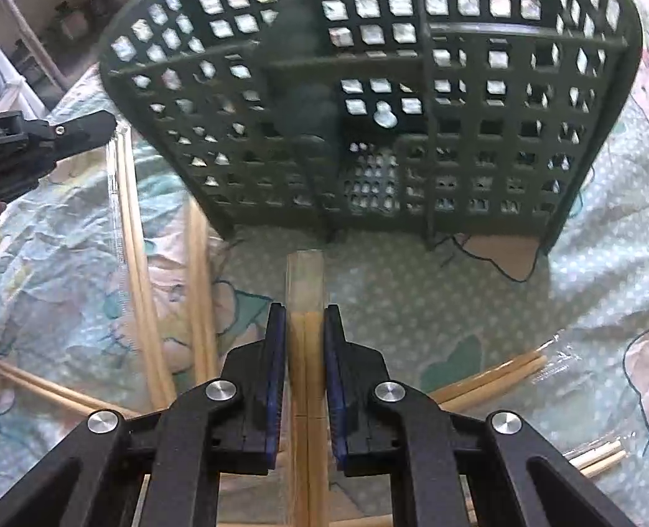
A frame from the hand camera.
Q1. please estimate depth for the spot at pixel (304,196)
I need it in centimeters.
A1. 17.5 centimeters.

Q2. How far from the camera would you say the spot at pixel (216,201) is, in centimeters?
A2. 18.8 centimeters.

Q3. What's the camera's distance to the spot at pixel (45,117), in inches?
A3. 28.1 inches.

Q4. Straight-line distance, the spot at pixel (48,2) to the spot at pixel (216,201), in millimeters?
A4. 1285 millimeters.

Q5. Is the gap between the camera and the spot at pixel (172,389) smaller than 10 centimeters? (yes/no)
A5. No.

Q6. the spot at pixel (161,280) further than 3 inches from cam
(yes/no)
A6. Yes.

